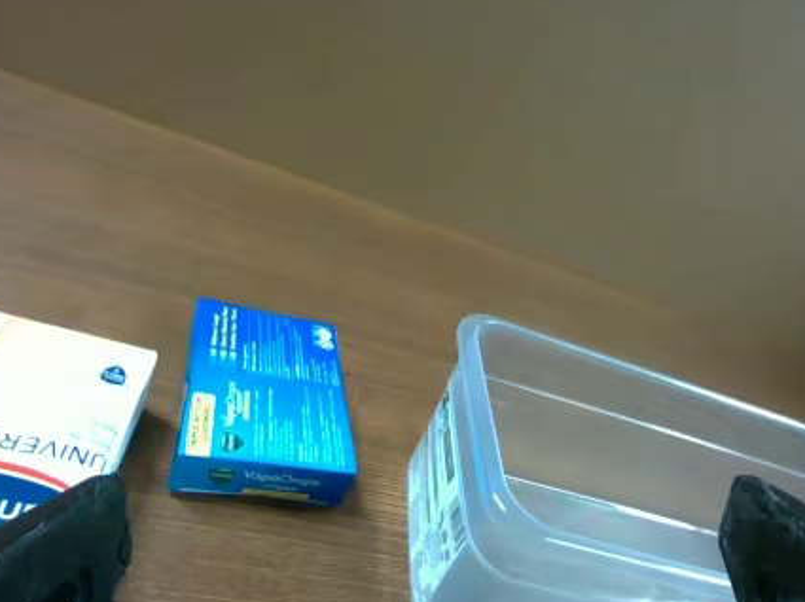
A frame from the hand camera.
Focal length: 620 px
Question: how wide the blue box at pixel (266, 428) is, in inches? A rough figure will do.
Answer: Roughly 3 in

